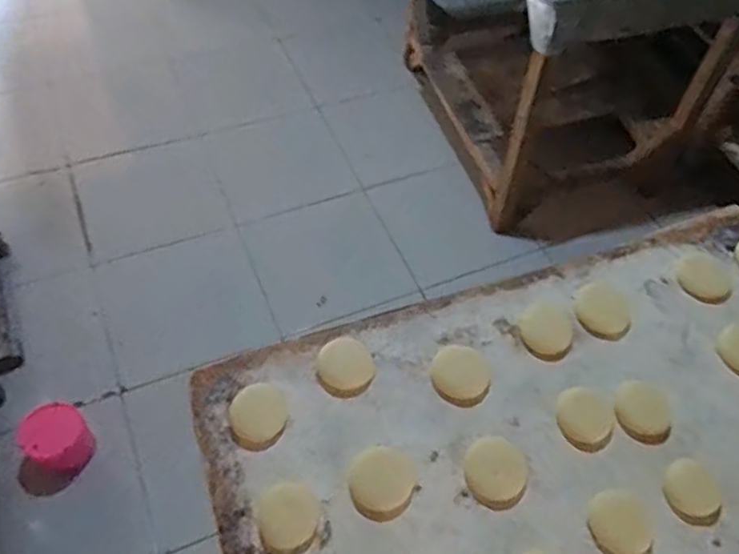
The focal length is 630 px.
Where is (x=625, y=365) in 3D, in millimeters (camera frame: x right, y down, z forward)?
(225, 78, 540)

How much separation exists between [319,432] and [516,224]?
1.432 metres

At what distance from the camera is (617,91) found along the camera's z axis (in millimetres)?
1901

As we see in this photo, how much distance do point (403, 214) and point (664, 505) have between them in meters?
1.588

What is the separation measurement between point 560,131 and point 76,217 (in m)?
1.495

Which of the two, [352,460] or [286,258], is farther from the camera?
[286,258]

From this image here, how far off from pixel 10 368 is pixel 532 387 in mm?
1416

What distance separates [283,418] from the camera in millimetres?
498

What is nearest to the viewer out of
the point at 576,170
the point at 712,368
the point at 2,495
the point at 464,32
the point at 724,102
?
the point at 712,368

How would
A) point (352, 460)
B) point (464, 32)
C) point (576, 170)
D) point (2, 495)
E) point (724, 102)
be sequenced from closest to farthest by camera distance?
1. point (352, 460)
2. point (2, 495)
3. point (724, 102)
4. point (576, 170)
5. point (464, 32)

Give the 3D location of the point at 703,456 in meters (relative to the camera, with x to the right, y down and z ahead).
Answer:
(0.270, 0.145, 0.495)

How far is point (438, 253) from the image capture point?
2011mm

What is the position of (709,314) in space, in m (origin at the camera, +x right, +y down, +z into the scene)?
(0.321, 0.035, 0.578)

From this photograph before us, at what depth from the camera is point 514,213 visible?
180.6 centimetres

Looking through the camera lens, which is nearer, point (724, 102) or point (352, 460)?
point (352, 460)

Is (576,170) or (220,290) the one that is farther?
(576,170)

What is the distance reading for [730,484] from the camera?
482mm

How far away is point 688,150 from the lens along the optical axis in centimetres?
186.1

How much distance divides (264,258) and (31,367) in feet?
2.088

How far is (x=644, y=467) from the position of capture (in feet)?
1.606

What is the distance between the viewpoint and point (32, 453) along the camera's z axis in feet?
4.321

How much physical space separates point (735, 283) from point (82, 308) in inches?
58.83

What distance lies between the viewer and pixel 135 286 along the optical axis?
1.692 m
